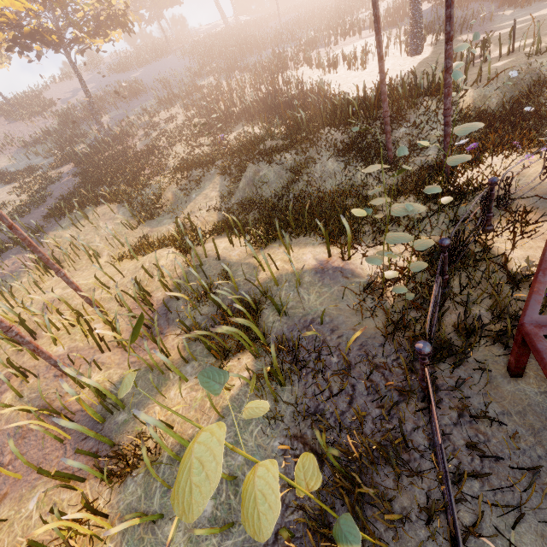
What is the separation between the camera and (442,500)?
105 inches

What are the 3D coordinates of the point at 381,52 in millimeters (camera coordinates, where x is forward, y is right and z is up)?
(7273, 2875, 5876)

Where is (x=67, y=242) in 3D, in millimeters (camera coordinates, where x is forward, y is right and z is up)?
(13031, -9835, 1486)

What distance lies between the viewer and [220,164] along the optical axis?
12531 millimetres

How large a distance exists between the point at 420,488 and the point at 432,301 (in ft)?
6.57

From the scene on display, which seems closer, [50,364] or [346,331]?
[346,331]

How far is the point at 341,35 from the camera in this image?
83.6 feet

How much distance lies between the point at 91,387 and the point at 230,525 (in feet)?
10.5

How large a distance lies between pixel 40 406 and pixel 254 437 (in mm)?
4736

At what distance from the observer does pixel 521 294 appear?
159 inches

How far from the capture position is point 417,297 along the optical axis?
486 cm

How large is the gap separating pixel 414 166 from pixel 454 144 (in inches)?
47.4

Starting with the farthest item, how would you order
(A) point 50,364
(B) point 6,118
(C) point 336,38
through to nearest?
(B) point 6,118
(C) point 336,38
(A) point 50,364

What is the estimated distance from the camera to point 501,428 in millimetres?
2969

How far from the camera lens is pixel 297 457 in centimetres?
363

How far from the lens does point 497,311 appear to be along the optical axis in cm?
419

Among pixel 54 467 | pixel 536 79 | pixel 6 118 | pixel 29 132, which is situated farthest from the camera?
pixel 6 118

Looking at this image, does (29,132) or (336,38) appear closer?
(336,38)

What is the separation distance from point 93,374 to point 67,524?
126 inches

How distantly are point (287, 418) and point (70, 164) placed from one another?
24.9m

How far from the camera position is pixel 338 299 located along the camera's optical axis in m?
5.47

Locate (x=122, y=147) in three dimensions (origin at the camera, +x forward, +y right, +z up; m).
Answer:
(20.64, -11.38, 9.51)

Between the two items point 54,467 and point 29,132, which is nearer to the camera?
point 54,467
